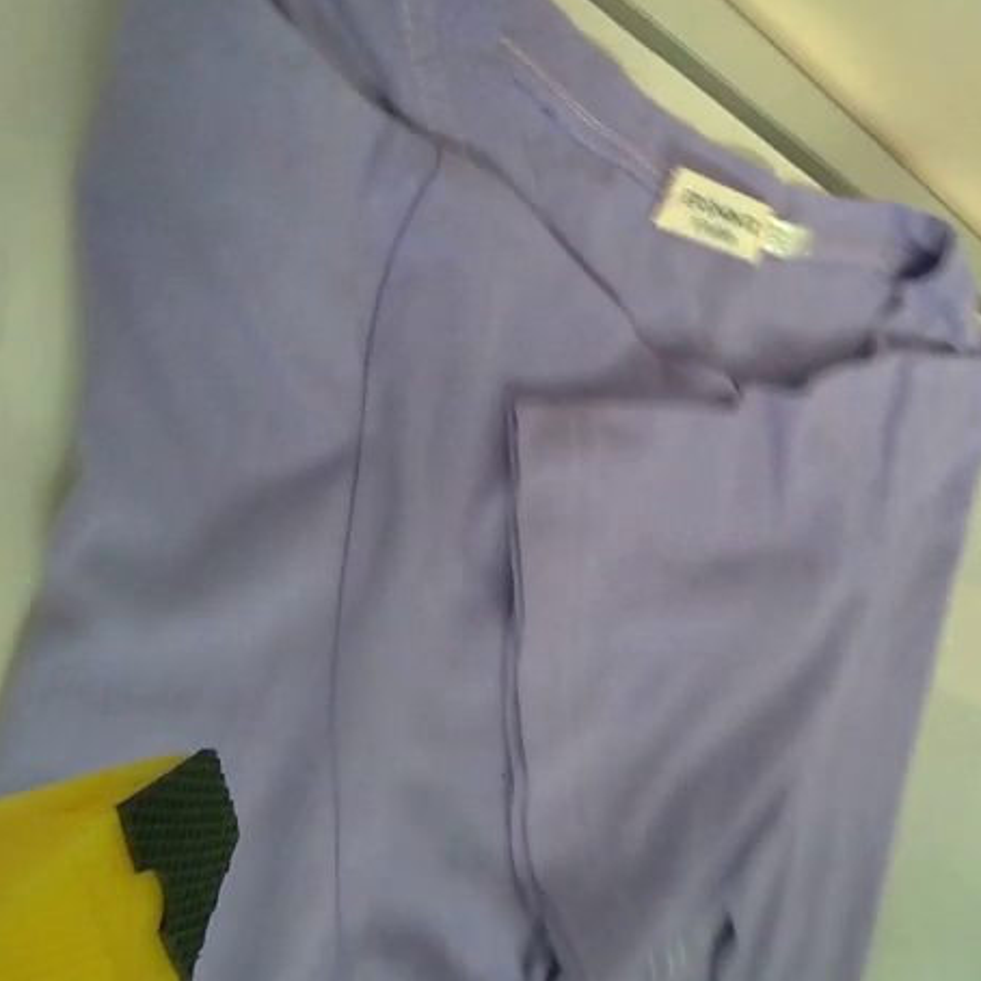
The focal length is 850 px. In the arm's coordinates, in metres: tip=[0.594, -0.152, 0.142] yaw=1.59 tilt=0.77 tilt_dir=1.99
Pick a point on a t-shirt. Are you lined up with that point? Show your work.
T-shirt: at (361, 569)
Spot straight below the gripper: (273, 581)
Gap right in the picture ~ 0.019 m
Gap up in the picture ~ -0.001 m
Picture right, in the arm's axes = (cos(yaw), sin(yaw)) = (cos(1.59), sin(1.59)) = (-0.019, 1.000)
Picture up, in the arm's axes = (-sin(yaw), cos(yaw)) = (-1.000, -0.019)
Move = gap right * picture right + gap up * picture up = 0.019 * (-0.019, 1.000) + (-0.001) * (-1.000, -0.019) = (0.001, 0.019) m
New position = tip + move = (0.594, -0.152) + (0.001, 0.019) = (0.595, -0.133) m
Length of the move = sqrt(0.001**2 + 0.019**2) = 0.019 m
Lined up (within 0.02 m)? 0.019 < 0.02, so yes
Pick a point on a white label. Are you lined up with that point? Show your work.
White label: at (731, 219)
Spot straight below the gripper: (273, 581)
Gap right in the picture ~ 0.135 m
Gap up in the picture ~ 0.081 m
Picture right, in the arm's axes = (cos(yaw), sin(yaw)) = (cos(1.59), sin(1.59)) = (-0.019, 1.000)
Picture up, in the arm's axes = (-sin(yaw), cos(yaw)) = (-1.000, -0.019)
Move = gap right * picture right + gap up * picture up = 0.135 * (-0.019, 1.000) + 0.081 * (-1.000, -0.019) = (-0.084, 0.133) m
New position = tip + move = (0.594, -0.152) + (-0.084, 0.133) = (0.510, -0.019) m
Length of the move = sqrt((-0.084)**2 + 0.133**2) = 0.157 m
Lined up (within 0.02 m)? 0.157 >= 0.02, so no
